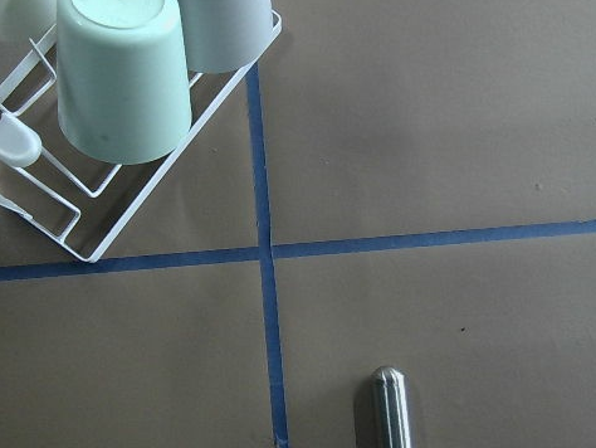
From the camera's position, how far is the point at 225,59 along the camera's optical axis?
0.346m

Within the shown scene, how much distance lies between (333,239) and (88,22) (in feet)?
0.721

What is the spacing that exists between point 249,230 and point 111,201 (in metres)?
0.102

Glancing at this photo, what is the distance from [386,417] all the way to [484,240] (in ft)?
0.480

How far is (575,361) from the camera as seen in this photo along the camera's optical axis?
41.5cm

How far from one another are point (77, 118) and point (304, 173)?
0.557 ft

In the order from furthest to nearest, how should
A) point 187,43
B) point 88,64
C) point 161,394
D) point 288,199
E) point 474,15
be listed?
point 474,15 → point 288,199 → point 161,394 → point 187,43 → point 88,64

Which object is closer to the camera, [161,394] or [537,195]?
[161,394]

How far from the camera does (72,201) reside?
42.2 cm

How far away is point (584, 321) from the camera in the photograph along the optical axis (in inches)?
16.56

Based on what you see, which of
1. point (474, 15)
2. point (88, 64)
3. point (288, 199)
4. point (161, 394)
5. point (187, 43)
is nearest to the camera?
point (88, 64)

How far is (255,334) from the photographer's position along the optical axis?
1.347 feet

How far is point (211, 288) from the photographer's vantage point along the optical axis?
41.5 centimetres

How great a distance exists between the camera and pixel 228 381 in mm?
404

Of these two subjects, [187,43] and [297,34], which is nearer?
[187,43]

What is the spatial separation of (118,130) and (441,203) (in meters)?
0.236

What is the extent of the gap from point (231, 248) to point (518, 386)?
227 mm

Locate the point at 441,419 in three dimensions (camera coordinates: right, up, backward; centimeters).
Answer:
(10.1, -13.7, -40.5)

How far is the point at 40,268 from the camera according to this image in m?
0.413

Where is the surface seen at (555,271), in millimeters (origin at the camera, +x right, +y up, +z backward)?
(188, -35, -426)

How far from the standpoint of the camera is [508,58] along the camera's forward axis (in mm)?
454

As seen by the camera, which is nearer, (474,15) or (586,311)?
(586,311)

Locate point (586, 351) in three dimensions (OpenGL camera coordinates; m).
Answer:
(0.208, -0.092, -0.417)
